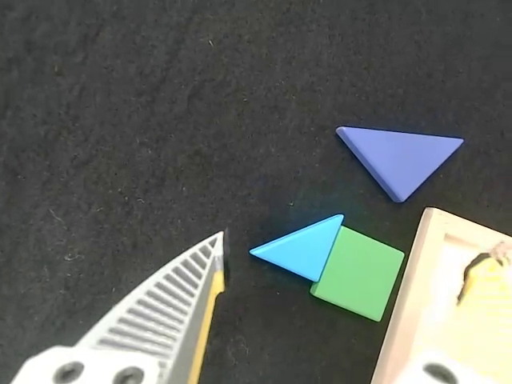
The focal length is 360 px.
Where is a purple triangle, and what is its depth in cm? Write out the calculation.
Position in the image: (400, 160)
Endpoints: (392, 200), (399, 132)
Size in the image = sqrt((399 - 392)^2 + (200 - 132)^2) = 68 px
Real size: about 3.3 cm
Distance from the camera = focal length * real size / size in the image = 360 * 3.3 / 68 = 17.5 cm
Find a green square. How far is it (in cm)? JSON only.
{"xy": [359, 274], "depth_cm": 16.7}
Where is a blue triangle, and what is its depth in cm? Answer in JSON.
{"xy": [300, 250], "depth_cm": 16.4}
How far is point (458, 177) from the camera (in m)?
0.187
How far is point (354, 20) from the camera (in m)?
0.182
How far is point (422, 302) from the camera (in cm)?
17.9
